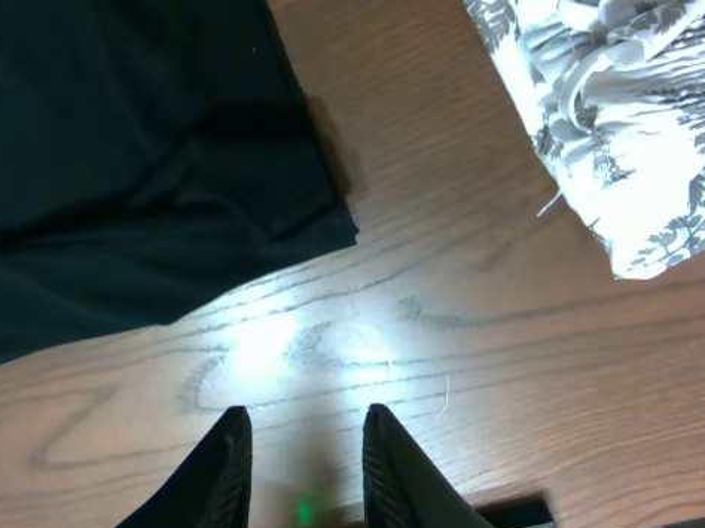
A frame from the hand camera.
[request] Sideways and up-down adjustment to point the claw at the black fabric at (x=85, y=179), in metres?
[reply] left by 0.130, up by 0.001
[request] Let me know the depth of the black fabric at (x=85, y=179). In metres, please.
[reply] 0.279
